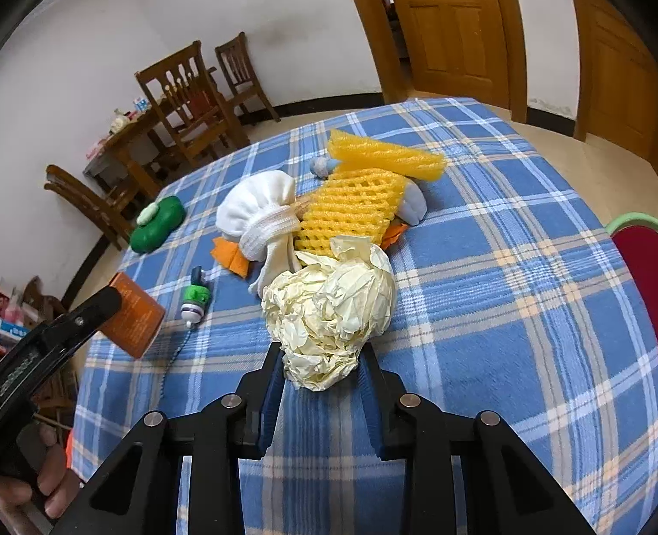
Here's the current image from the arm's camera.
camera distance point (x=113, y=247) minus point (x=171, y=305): 168 cm
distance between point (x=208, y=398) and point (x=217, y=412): 11 cm
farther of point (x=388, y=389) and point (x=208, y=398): Point (x=208, y=398)
